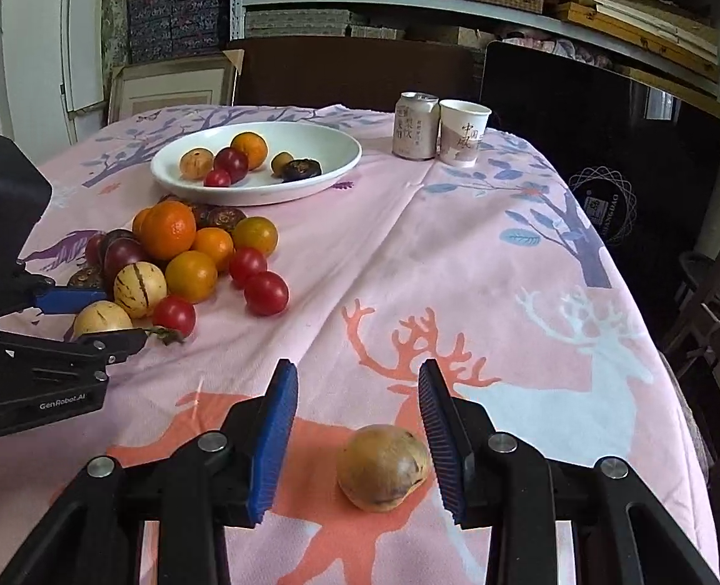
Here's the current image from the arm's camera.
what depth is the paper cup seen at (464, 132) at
46 cm
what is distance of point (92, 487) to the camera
6 cm
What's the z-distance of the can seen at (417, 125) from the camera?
48 cm
